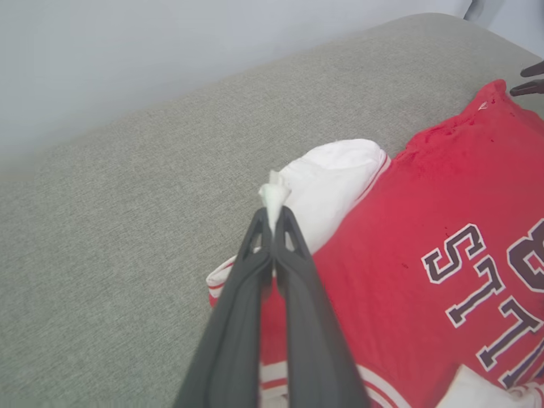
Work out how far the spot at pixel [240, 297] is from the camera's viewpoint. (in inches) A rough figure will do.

around 3 inches

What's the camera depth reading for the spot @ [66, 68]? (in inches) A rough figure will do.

around 15 inches

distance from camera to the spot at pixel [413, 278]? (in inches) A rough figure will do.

around 8 inches

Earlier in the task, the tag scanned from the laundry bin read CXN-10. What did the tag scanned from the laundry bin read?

CXN-10

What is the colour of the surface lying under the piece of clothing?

Grey

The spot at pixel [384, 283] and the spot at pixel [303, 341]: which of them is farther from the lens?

the spot at pixel [384, 283]

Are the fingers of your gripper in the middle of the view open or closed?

Closed

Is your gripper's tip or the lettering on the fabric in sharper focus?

The lettering on the fabric

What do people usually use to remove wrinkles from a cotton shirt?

An iron

